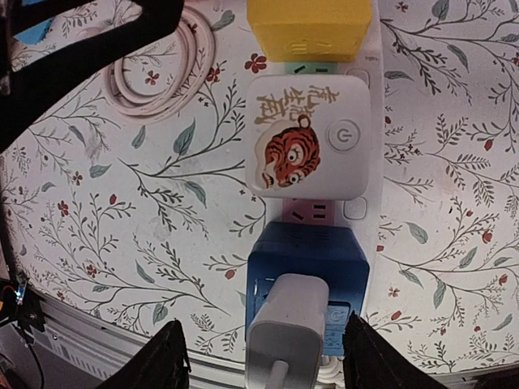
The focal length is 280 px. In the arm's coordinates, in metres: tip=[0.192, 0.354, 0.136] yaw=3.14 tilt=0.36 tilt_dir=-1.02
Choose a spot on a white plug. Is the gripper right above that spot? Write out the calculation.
White plug: at (288, 324)
Going straight down, the gripper lands at: (264, 334)
Gap right in the image ≈ 0.010 m
Gap up in the image ≈ 0.009 m
Image right, in the arm's axes = (cos(yaw), sin(yaw)) = (cos(3.14), sin(3.14)) = (-1.000, 0.002)
Image up, in the arm's axes = (-sin(yaw), cos(yaw)) = (-0.002, -1.000)
Move = gap right × image right + gap up × image up = 0.010 × (-1.000, 0.002) + 0.009 × (-0.002, -1.000) = (-0.010, -0.009) m
Target = tip + move = (0.192, 0.354) + (-0.010, -0.009) = (0.182, 0.345) m
Length of the move = √((-0.010)² + (-0.009)²) = 0.013 m
Lined up (within 0.02 m)? 0.013 < 0.02, so yes
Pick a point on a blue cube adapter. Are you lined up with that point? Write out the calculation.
Blue cube adapter: at (308, 259)
Going straight down, the gripper lands at: (264, 334)
Gap right in the image ≈ 0.014 m
Gap up in the image ≈ 0.017 m
Image right, in the arm's axes = (cos(yaw), sin(yaw)) = (cos(3.14), sin(3.14)) = (-1.000, 0.002)
Image up, in the arm's axes = (-sin(yaw), cos(yaw)) = (-0.002, -1.000)
Move = gap right × image right + gap up × image up = 0.014 × (-1.000, 0.002) + 0.017 × (-0.002, -1.000) = (-0.014, -0.017) m
Target = tip + move = (0.192, 0.354) + (-0.014, -0.017) = (0.178, 0.337) m
Length of the move = √((-0.014)² + (-0.017)²) = 0.022 m
Lined up (within 0.02 m)? 0.022 ≥ 0.02, so no
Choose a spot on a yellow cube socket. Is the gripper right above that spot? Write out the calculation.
Yellow cube socket: at (308, 24)
Going straight down, the gripper lands at: (264, 334)
Gap right in the image ≈ 0.017 m
Gap up in the image ≈ 0.125 m
Image right, in the arm's axes = (cos(yaw), sin(yaw)) = (cos(3.14), sin(3.14)) = (-1.000, 0.002)
Image up, in the arm's axes = (-sin(yaw), cos(yaw)) = (-0.002, -1.000)
Move = gap right × image right + gap up × image up = 0.017 × (-1.000, 0.002) + 0.125 × (-0.002, -1.000) = (-0.017, -0.125) m
Target = tip + move = (0.192, 0.354) + (-0.017, -0.125) = (0.175, 0.229) m
Length of the move = √((-0.017)² + (-0.125)²) = 0.126 m
Lined up (within 0.02 m)? 0.126 ≥ 0.02, so no
